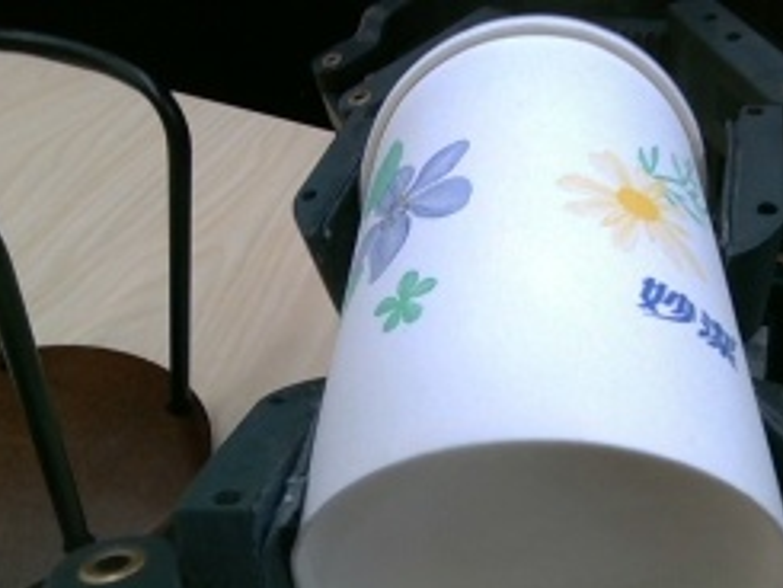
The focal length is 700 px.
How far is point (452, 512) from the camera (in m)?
0.068
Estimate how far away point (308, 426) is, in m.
0.088
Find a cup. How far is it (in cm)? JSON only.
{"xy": [538, 369], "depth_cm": 6.5}
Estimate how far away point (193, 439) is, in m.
0.246
